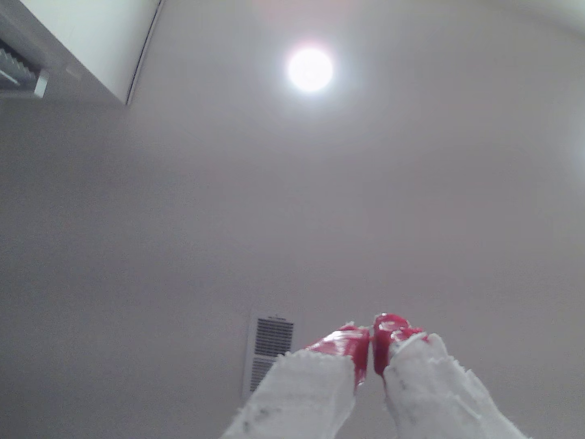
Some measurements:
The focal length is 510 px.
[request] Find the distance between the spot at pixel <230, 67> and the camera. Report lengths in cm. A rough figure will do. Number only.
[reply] 169
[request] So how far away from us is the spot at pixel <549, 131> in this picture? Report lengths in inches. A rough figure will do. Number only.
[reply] 66
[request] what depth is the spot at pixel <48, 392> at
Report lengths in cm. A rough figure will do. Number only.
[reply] 156
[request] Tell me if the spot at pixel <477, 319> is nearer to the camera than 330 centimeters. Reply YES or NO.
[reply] YES
